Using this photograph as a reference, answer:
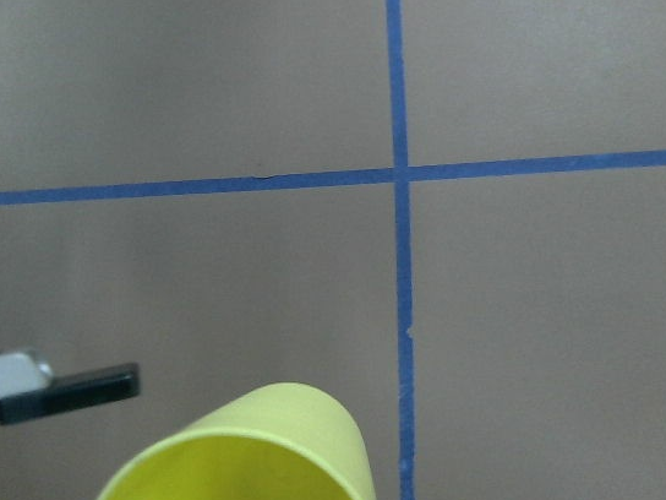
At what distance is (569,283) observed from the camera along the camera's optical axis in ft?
1.16

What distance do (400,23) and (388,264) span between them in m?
0.17

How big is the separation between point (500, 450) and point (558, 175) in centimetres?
17.6

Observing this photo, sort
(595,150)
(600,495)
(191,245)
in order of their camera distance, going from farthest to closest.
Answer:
(191,245) > (595,150) > (600,495)

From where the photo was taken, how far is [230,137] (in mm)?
400

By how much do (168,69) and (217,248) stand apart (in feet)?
0.46

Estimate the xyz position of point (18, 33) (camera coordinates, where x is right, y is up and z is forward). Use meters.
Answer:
(-0.246, 0.170, 0.437)

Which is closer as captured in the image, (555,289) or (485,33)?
(555,289)

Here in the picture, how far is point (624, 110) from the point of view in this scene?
36.2 cm

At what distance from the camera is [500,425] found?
0.35m

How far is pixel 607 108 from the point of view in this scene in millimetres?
363

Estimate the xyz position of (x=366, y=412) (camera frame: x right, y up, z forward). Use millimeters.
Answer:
(21, -104, 363)

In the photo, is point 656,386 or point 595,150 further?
point 595,150

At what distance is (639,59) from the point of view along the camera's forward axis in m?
0.36

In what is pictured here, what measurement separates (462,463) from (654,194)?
0.21 m

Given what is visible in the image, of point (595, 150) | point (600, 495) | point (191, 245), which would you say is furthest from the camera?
point (191, 245)

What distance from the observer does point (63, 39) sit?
43.1cm

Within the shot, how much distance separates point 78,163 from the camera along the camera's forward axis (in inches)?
16.36

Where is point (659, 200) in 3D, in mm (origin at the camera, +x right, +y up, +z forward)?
(203, 31, 352)

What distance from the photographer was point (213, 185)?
0.40m

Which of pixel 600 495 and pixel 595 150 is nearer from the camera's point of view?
pixel 600 495

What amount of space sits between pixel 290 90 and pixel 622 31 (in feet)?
0.73

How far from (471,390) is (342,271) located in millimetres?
111
